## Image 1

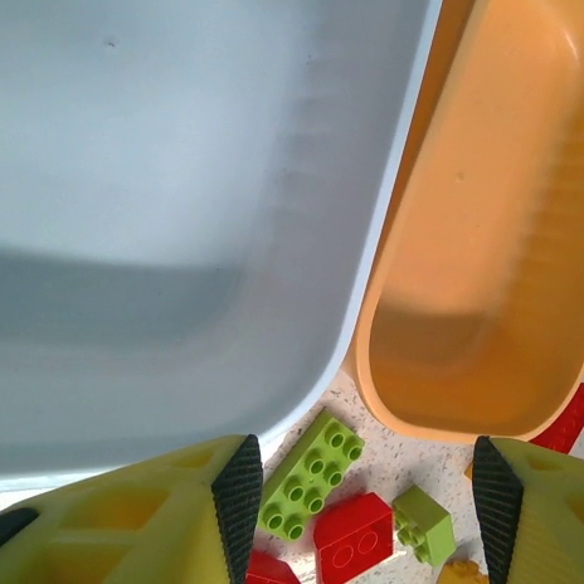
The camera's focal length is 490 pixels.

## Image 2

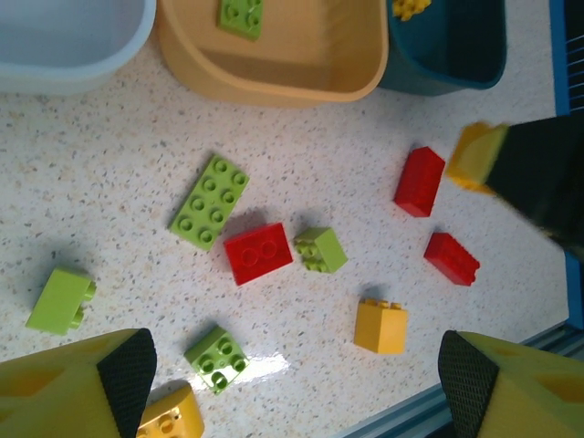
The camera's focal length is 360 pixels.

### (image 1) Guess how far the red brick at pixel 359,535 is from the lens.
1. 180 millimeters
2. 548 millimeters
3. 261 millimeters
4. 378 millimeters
3

